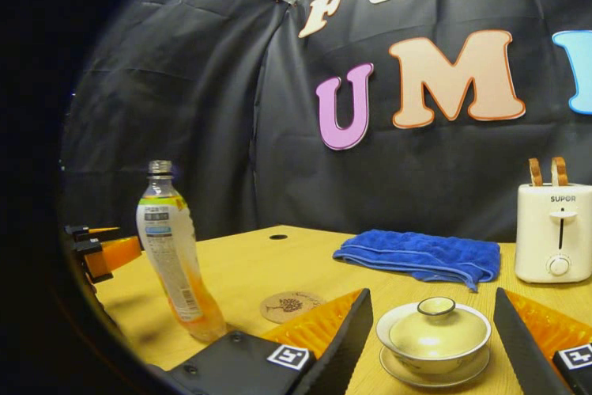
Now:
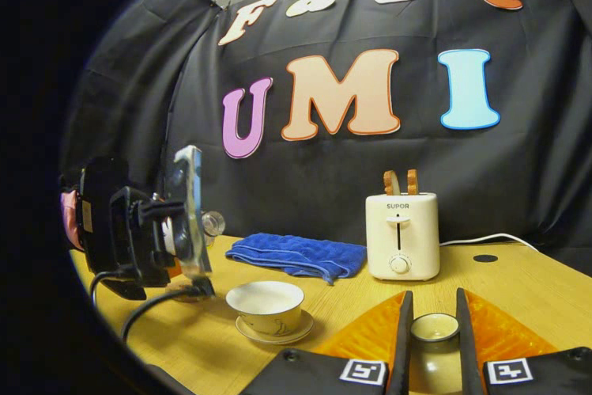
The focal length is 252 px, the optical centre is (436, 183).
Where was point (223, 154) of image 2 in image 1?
[322, 146]
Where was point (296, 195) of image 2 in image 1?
[411, 187]
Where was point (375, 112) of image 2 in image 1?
[496, 96]
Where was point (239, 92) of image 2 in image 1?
[335, 80]
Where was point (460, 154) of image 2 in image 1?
[591, 141]
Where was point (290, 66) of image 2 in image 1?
[393, 50]
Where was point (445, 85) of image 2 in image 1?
[566, 67]
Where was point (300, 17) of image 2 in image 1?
[388, 3]
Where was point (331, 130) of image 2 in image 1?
[450, 115]
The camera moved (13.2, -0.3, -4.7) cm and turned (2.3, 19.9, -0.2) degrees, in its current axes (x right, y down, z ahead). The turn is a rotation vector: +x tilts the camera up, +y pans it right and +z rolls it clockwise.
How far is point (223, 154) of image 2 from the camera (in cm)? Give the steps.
Match in image 1: (322, 146)
Lens distortion: too large to triangulate
Estimated depth ≈ 74.1 cm
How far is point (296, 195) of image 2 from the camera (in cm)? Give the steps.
Match in image 1: (411, 187)
Lens distortion: too large to triangulate
Estimated depth ≈ 77.6 cm
